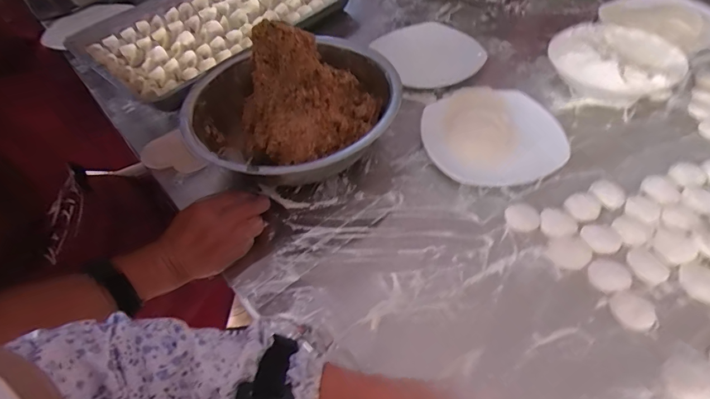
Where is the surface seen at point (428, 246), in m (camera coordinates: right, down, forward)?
(0.085, 0.054, 0.469)

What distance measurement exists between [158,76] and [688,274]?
0.832 m

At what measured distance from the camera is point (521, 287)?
1.404 feet

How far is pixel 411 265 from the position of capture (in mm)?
454

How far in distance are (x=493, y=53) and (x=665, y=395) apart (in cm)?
56.8

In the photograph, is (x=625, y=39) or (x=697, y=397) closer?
(x=697, y=397)

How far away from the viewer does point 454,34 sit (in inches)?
26.64

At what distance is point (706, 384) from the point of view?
1.163 feet

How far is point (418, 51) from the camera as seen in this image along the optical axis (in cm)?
68.0

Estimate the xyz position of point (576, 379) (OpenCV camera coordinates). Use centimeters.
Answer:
(19.8, 16.1, 36.6)

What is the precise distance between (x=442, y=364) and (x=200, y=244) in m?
0.292

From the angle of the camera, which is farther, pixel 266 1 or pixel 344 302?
pixel 266 1

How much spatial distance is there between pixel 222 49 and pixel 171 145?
0.244 m

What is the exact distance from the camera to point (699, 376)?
0.359 metres

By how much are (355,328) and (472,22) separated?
2.165ft

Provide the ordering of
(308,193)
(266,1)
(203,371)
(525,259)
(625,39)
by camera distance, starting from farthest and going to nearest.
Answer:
(266,1)
(625,39)
(308,193)
(525,259)
(203,371)

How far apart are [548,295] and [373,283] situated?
0.181 m

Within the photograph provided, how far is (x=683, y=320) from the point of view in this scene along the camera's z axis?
394 millimetres

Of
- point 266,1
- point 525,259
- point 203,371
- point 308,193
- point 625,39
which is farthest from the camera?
point 266,1

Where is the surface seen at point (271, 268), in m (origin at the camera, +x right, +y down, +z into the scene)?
(-0.096, 0.080, 0.470)

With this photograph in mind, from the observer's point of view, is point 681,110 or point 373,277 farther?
point 681,110

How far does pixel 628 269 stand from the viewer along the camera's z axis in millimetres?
428

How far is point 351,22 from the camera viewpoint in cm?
84.1
